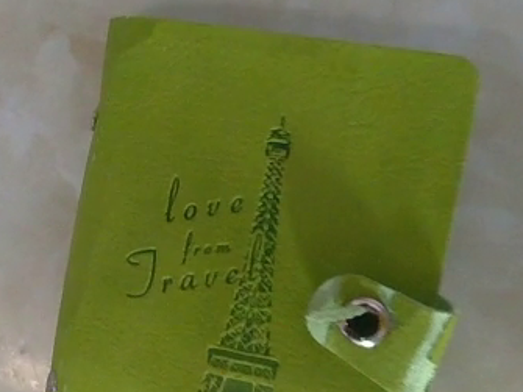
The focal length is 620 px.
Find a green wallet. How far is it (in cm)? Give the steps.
Location: (255, 322)
Edges: (70, 250), (451, 320)
Size in the image = √((451 - 70)² + (320 - 250)²) = 387 px
Real size ≈ 7.8 cm
Distance from the camera = focal length × real size / size in the image = 620 × 7.8 / 387 = 12.5 cm
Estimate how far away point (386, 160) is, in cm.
11.7
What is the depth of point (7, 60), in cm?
14.8
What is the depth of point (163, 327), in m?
0.124
